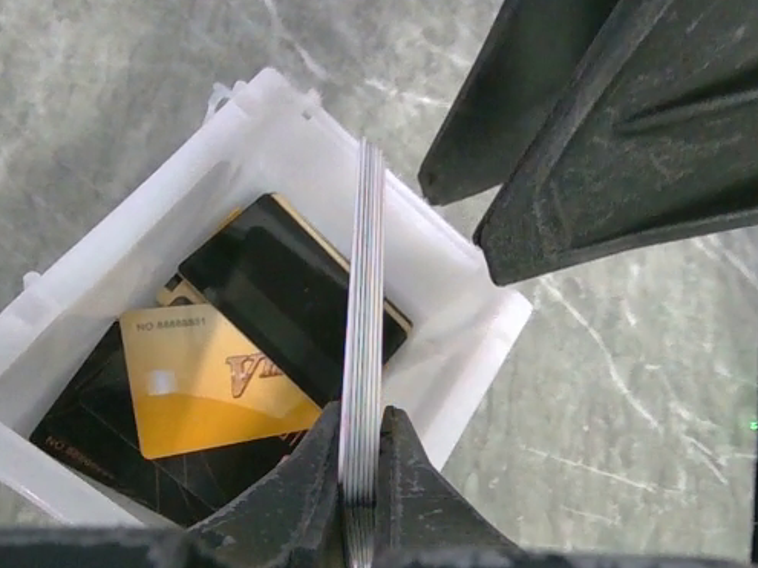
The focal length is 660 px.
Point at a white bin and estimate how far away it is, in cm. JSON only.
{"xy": [2, 383], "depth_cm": 16.2}
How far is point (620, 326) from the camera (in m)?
0.37
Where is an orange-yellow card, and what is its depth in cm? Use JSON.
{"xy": [213, 398], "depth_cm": 24.2}
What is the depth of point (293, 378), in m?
0.26
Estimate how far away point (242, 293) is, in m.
0.26
